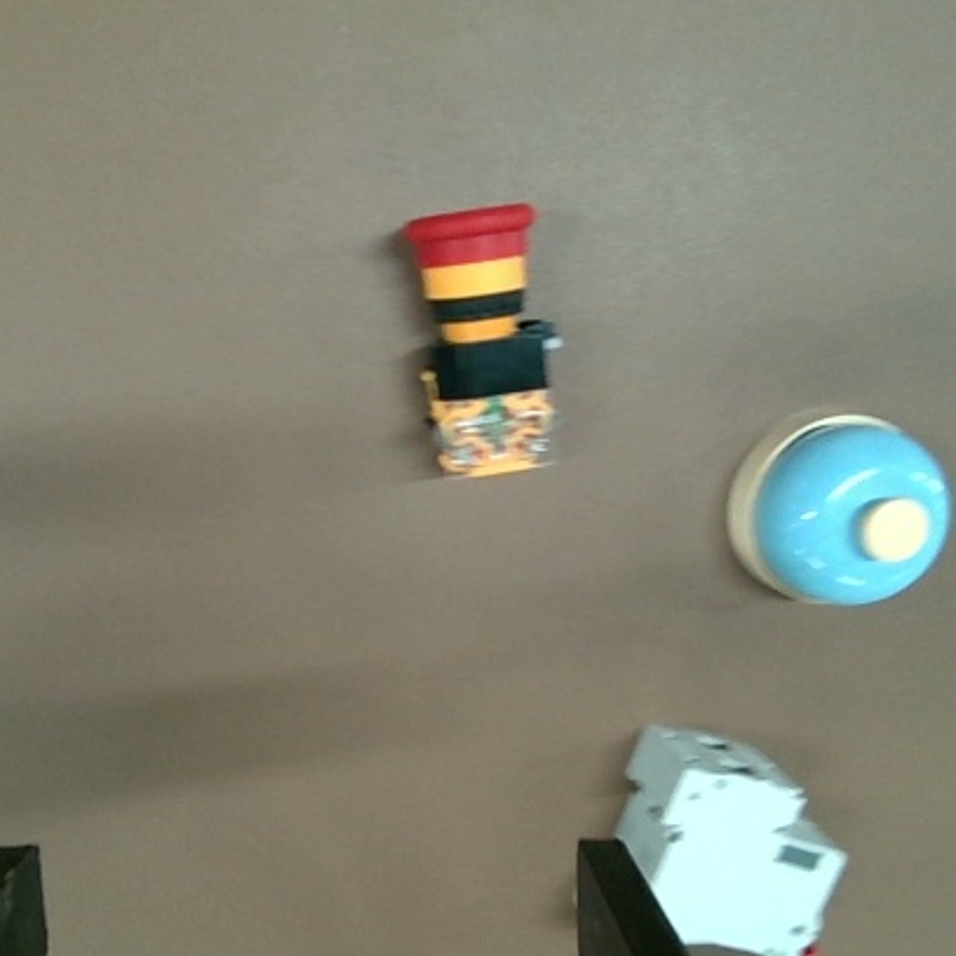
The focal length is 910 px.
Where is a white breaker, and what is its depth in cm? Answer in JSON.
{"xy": [743, 874], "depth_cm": 30.0}
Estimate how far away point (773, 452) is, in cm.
29.8
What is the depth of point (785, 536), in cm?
28.6
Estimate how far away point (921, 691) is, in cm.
33.0
